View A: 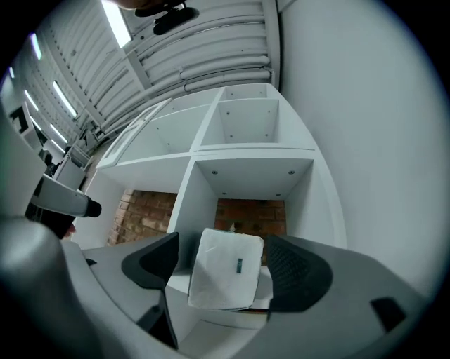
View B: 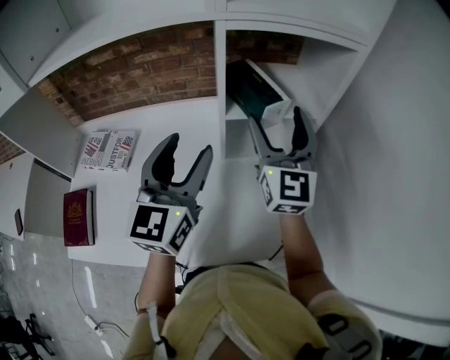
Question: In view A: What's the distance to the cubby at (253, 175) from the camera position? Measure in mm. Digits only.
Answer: 252

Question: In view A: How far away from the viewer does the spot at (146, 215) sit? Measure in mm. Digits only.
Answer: 529

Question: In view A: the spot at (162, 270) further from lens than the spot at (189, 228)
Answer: No

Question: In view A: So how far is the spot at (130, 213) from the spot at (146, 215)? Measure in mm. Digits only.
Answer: 176

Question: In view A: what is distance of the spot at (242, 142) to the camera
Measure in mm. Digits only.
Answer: 556

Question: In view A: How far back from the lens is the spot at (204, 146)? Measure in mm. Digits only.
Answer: 250

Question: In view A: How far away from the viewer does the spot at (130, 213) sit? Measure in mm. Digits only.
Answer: 561

